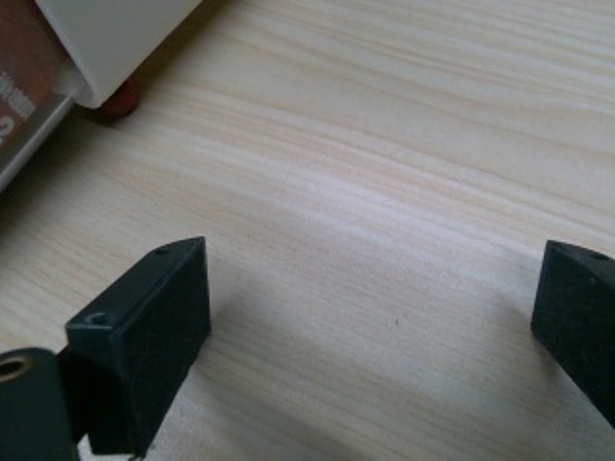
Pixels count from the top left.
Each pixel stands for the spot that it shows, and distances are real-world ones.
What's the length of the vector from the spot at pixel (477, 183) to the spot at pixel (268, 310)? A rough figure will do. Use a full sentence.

In the real scene, the spot at pixel (477, 183) and the spot at pixel (268, 310) are separated by 7cm, point to point.

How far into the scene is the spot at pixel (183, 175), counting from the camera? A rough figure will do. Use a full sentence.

The depth at the spot at pixel (183, 175) is 13cm.

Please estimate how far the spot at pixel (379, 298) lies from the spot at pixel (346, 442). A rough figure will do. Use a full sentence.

The 3D distance between the spot at pixel (379, 298) and the spot at pixel (346, 442) comes to 3cm.

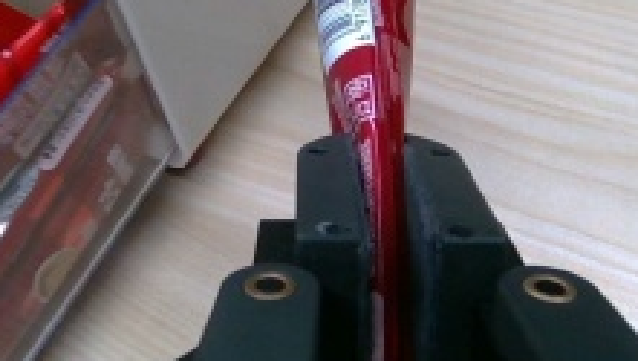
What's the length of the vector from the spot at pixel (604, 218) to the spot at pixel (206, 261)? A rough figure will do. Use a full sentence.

In the real scene, the spot at pixel (604, 218) and the spot at pixel (206, 261) are separated by 11cm, point to point.

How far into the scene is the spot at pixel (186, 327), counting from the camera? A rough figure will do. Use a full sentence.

The depth at the spot at pixel (186, 327) is 17cm.

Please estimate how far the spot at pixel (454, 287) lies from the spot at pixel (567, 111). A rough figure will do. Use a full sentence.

The 3D distance between the spot at pixel (454, 287) and the spot at pixel (567, 111) comes to 15cm.

